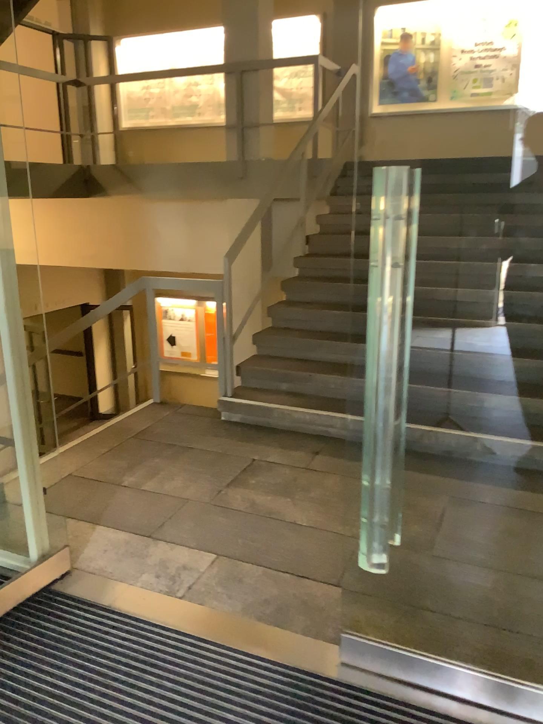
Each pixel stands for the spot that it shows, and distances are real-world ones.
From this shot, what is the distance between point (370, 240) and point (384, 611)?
134 cm

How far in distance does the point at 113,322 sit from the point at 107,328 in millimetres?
60

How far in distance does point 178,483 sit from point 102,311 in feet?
5.65

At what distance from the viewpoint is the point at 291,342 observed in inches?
175

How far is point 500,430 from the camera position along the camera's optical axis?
3498 millimetres

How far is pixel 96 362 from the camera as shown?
449 cm

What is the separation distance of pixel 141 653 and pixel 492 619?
124cm

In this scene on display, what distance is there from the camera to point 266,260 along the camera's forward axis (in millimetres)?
4777

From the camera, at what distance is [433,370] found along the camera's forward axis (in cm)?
389

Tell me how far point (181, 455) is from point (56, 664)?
166cm

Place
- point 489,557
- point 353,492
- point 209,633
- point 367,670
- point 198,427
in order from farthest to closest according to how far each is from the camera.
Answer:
point 198,427
point 353,492
point 489,557
point 209,633
point 367,670

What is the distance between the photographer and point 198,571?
2426mm

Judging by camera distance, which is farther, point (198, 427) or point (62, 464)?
point (198, 427)

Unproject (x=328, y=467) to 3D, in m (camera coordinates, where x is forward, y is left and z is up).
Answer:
(3.38, -0.33, -0.64)

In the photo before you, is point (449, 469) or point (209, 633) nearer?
point (209, 633)

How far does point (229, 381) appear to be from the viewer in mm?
4066

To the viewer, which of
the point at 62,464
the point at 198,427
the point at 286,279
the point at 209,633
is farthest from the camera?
the point at 286,279

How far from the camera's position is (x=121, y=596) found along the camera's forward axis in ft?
7.43

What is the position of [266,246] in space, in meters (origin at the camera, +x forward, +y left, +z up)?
(4.80, 0.04, 0.86)

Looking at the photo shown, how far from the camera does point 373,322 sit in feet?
5.88

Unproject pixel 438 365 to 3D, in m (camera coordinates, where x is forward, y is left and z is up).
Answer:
(3.90, -1.09, -0.07)

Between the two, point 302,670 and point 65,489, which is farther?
point 65,489

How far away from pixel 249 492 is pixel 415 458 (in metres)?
1.02
